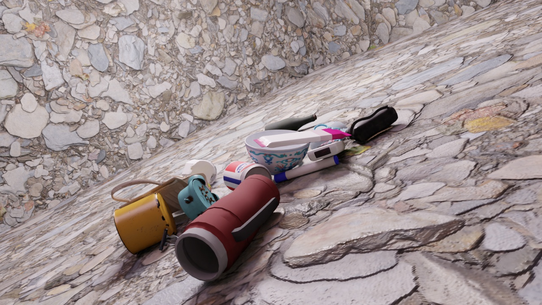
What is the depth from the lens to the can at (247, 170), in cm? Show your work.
Edges: (224, 182), (267, 169)
Real size across the line of sight ≈ 9.8 cm
Size in the image = sqrt((267 - 224)^2 + (182 - 169)^2) = 45 px
Focal length ≈ 390 px
Distance from the camera = focal length * real size / size in the image = 390 * 9.8 / 45 = 84.9 cm
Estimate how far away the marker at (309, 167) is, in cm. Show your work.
Edges: (273, 179), (338, 159)
Real size across the line of sight ≈ 14.2 cm
Size in the image = sqrt((338 - 273)^2 + (179 - 159)^2) = 68 px
Distance from the camera = focal length * real size / size in the image = 390 * 14.2 / 68 = 81.4 cm
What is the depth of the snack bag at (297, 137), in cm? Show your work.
Edges: (256, 143), (344, 132)
Real size across the line of sight ≈ 18.5 cm
Size in the image = sqrt((344 - 256)^2 + (143 - 132)^2) = 89 px
Distance from the camera = focal length * real size / size in the image = 390 * 18.5 / 89 = 81.1 cm
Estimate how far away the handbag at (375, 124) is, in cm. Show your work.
Edges: (349, 137), (395, 110)
Real size across the line of sight ≈ 11.8 cm
Size in the image = sqrt((395 - 349)^2 + (137 - 110)^2) = 53 px
Distance from the camera = focal length * real size / size in the image = 390 * 11.8 / 53 = 86.8 cm
